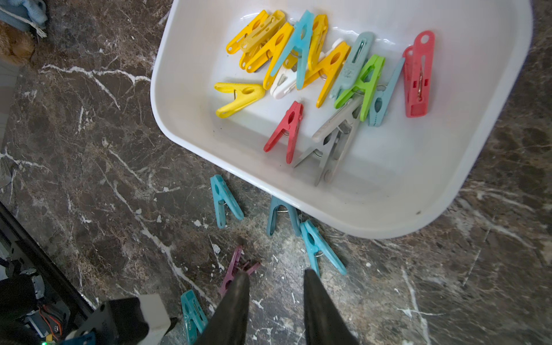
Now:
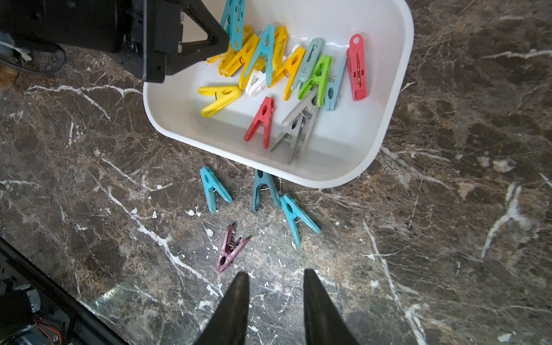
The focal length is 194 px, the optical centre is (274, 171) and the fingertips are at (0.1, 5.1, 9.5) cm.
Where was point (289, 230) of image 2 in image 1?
[307, 263]
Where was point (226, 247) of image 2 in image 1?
[233, 269]
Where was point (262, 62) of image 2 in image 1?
[294, 58]
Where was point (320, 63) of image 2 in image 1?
[369, 66]
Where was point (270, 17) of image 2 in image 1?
[309, 2]
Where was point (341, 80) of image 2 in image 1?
[394, 89]
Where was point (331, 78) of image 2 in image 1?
[380, 86]
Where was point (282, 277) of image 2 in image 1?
[294, 314]
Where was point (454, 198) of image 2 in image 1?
[533, 261]
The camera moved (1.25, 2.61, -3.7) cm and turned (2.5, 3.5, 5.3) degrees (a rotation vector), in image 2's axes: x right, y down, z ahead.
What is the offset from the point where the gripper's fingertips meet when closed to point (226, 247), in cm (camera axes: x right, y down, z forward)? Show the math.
Same point in image 1: (233, 269)
Lens distortion: small
Corrected for the turn = (233, 269) rotated by (-2.5, -3.5, -5.3) degrees = (229, 285)
Parallax in y = 285 - 247 = 38 px
Pixels from centre = 285 - 171 = 114 px
Depth = (focal length · move down - pixels from centre · move ahead) / parallax = (194 · 2.61 - 114 · (-3.7)) / 38 = (506.34 - (-421.8)) / 38 = 928.14 / 38 = 24.4 cm
Right of the camera ≈ -6.1 cm
Down from the camera ≈ 9.0 cm
Offset = (right, down, depth) - fingertips = (-6.1, 9.0, 24.4) - (0.1, 5.1, 9.5) = (-6.2, 3.9, 14.9) cm
Between the fingers? no
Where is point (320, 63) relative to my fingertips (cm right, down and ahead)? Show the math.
Same point in image 1: (369, 66)
Lens distortion: small
Corrected for the turn = (369, 66) rotated by (-2.5, -3.5, -5.3) degrees = (344, 72)
Parallax in x = 344 - 320 = 24 px
Pixels from centre = 344 - 274 = 70 px
Depth = (focal length · move right - pixels from centre · move ahead) / parallax = (194 · 1.25 - 70 · (-3.7)) / 24 = (242.5 - (-259)) / 24 = 501.5 / 24 = 20.9 cm
Right of the camera ≈ 5.0 cm
Down from the camera ≈ -10.8 cm
Offset = (right, down, depth) - fingertips = (5.0, -10.8, 20.9) - (0.1, 5.1, 9.5) = (4.9, -15.9, 11.4) cm
Between the fingers? no
